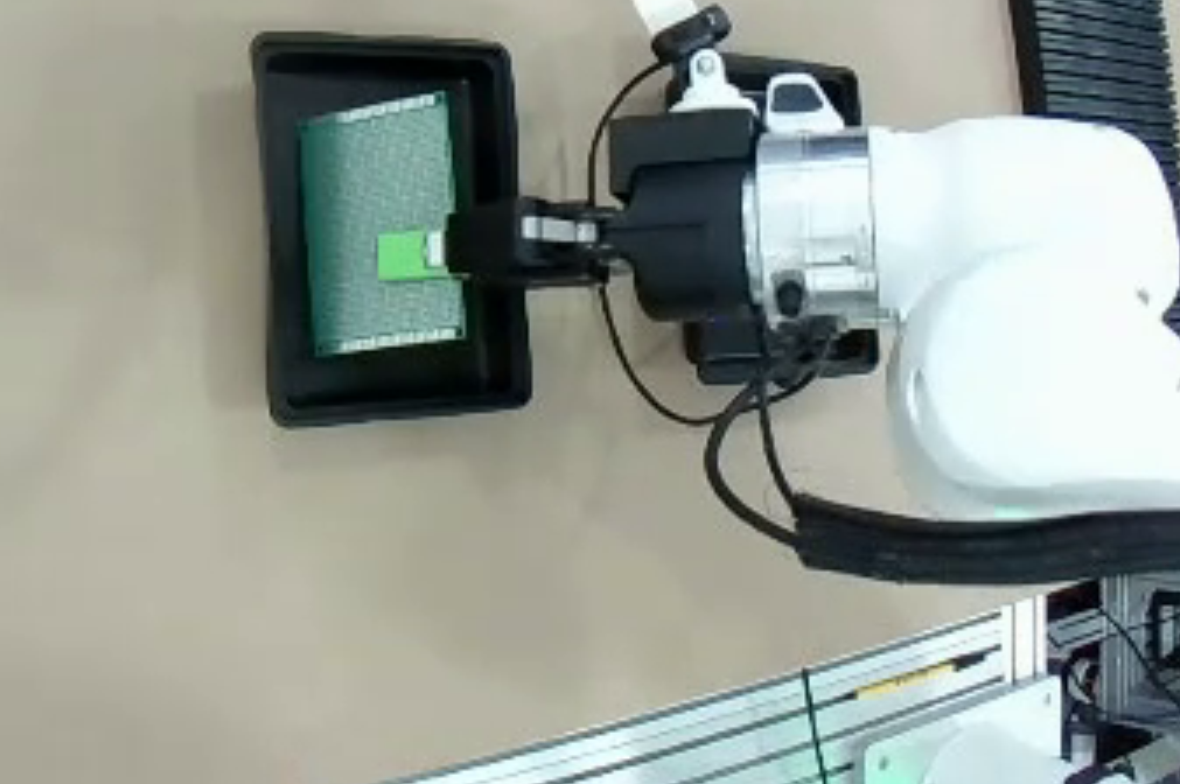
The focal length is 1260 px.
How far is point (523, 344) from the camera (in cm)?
64.6
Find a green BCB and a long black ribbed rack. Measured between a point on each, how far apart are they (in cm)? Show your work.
Green BCB: at (369, 222), depth ≈ 63.3 cm
Long black ribbed rack: at (1094, 12), depth ≈ 84.5 cm
Offset across the image ≈ 56.6 cm
Depth offset = 84.5 - 63.3 = 21.2 cm
Distance = √(offset across the image² + depth offset²) = √(56.6² + 21.2²) = 60.4 cm
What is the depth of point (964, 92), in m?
0.815
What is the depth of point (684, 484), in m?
0.728
